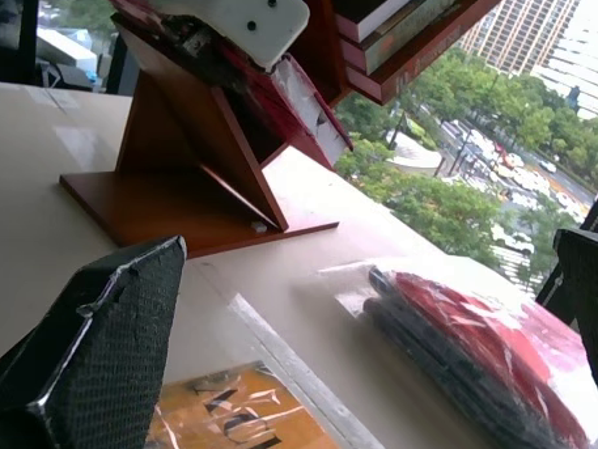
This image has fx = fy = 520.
Input: Estimate how far the spot at x=542, y=395 lies from the spot at x=254, y=299 in the physical scene. Measure in metres.
Output: approx 0.213 m
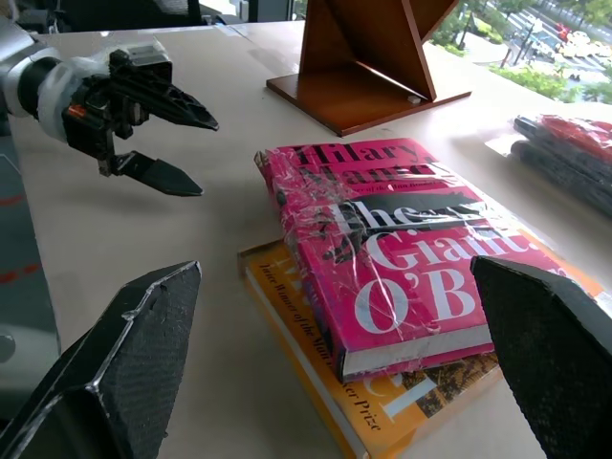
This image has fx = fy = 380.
Input: Estimate how far the spot at x=295, y=145 lies from the spot at x=332, y=348 in the physical scene. Measure in metres.
Output: approx 0.212 m
